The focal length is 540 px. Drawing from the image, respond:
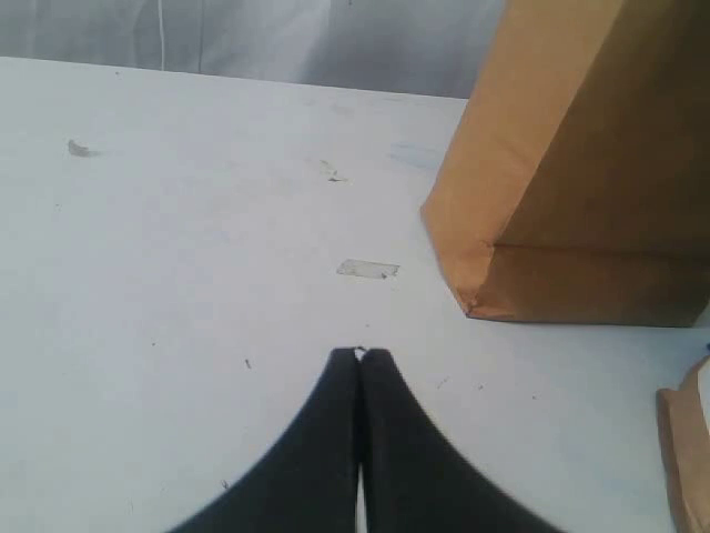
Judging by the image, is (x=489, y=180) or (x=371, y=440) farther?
(x=489, y=180)

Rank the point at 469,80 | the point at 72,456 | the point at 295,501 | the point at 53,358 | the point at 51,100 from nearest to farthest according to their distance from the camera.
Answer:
the point at 295,501
the point at 72,456
the point at 53,358
the point at 51,100
the point at 469,80

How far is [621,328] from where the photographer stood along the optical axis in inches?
17.65

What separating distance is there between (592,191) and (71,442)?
32.1cm

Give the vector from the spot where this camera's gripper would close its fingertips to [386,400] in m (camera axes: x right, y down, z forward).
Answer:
(0.004, -0.005, -0.028)

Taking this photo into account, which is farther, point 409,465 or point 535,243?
point 535,243

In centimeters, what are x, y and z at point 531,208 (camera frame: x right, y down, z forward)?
(11.4, -2.1, 34.8)

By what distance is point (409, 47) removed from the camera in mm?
820

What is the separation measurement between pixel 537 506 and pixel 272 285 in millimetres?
213

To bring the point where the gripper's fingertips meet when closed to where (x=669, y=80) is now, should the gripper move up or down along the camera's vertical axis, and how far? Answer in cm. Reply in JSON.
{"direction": "up", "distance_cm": 11.7}

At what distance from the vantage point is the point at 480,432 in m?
0.326

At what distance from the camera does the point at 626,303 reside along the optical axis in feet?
1.410

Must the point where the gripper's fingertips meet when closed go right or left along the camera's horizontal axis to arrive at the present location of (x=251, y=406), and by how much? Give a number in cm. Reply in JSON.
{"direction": "left", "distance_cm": 5.8}

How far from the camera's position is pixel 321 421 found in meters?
0.085

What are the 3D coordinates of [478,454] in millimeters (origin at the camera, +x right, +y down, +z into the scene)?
(71, 121, 313)

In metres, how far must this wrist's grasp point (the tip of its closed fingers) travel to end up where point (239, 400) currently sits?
0.203

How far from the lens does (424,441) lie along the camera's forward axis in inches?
3.16

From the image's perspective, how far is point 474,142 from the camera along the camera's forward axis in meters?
0.415

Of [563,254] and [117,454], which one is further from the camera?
[563,254]

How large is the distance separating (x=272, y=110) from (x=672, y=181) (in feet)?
1.423

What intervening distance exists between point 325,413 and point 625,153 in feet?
0.980

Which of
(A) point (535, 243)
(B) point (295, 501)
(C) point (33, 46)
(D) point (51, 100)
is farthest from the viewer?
(C) point (33, 46)

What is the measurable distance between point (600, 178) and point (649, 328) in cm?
18.9

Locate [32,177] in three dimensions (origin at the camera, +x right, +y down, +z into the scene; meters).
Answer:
(-0.250, -0.050, 0.430)

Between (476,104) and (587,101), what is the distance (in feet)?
0.406

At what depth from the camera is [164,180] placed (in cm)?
46.9

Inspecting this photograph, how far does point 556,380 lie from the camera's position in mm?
379
